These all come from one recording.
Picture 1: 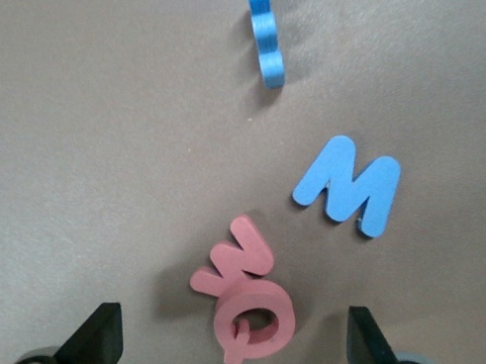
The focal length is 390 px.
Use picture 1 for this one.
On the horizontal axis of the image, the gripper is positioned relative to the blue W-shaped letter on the left.
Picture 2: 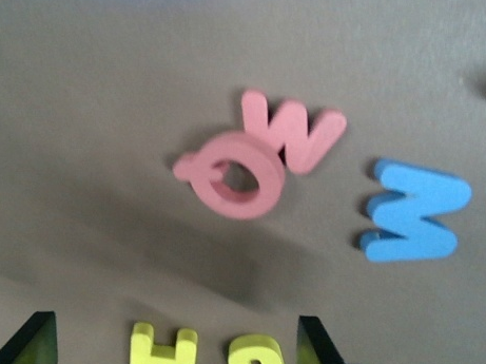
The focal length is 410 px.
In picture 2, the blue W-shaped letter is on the right.
